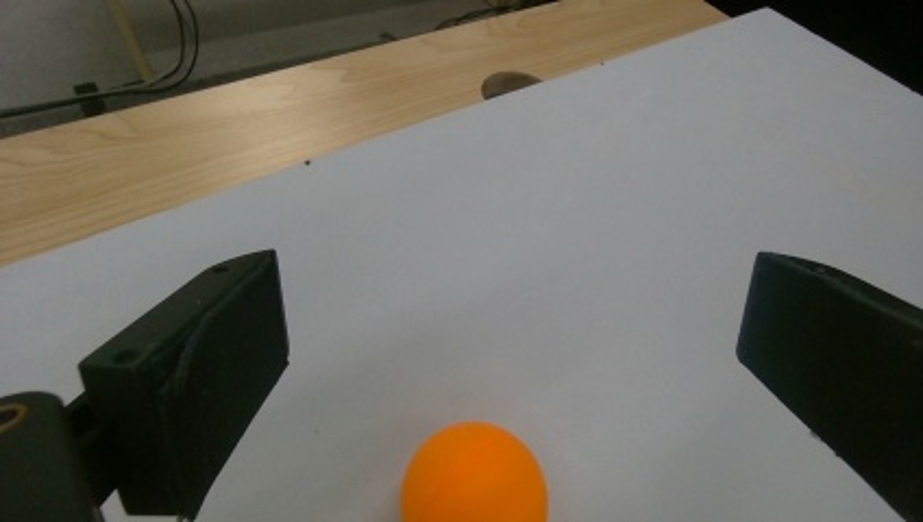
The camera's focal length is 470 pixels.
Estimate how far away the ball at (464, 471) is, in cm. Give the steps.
Physical span ≈ 3.6 cm
Edge pixels: (408, 471), (540, 471)
Apparent span = 540 - 408 = 132 px
Depth = focal length × physical span / apparent span = 470 × 3.6 / 132 = 12.8 cm
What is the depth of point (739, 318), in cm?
20.3
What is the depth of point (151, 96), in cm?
120.6
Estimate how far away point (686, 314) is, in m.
0.201
